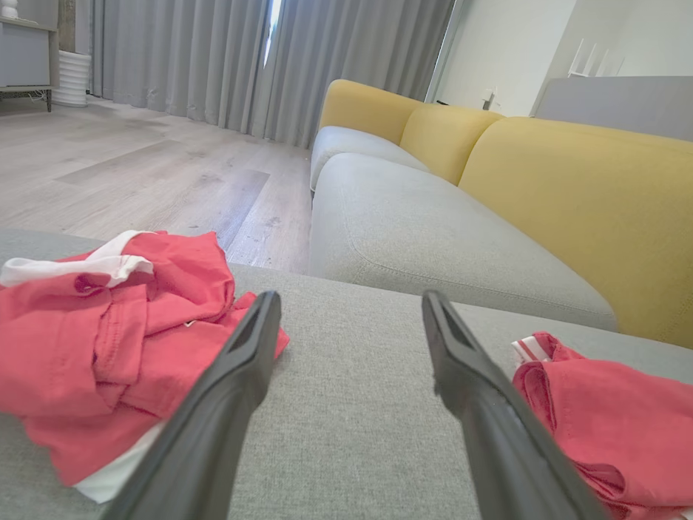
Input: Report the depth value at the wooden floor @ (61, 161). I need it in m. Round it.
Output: around 1.53m
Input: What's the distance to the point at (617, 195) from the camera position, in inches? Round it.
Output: around 31in
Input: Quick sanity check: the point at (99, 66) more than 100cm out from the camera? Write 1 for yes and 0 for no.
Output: 1
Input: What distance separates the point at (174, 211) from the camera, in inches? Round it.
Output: around 54in
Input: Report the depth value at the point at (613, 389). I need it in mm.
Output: around 238mm
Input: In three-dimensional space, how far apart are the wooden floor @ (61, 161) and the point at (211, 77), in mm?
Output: around 2052mm
